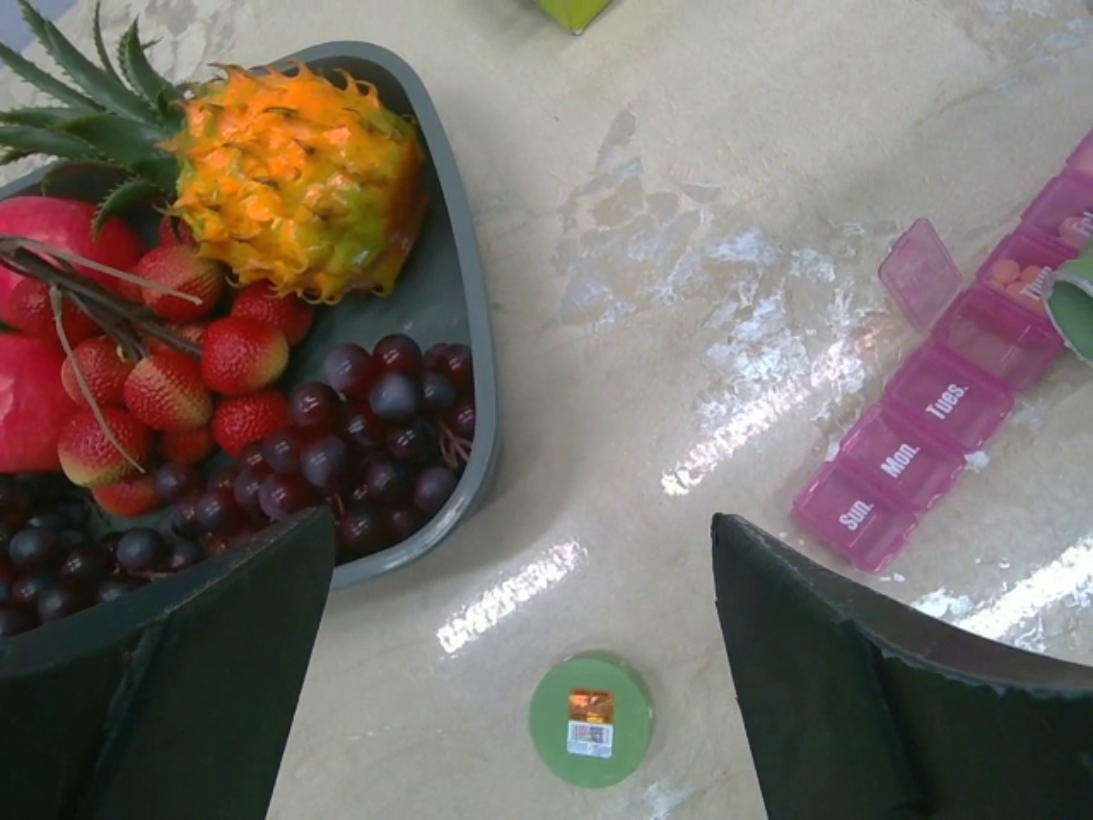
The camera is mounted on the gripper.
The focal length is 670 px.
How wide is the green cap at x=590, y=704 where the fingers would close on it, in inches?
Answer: 2 inches.
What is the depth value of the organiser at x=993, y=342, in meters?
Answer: 0.26 meters.
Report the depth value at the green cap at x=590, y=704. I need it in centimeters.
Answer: 26 centimeters.
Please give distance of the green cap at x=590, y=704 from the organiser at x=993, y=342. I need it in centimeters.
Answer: 21 centimeters.
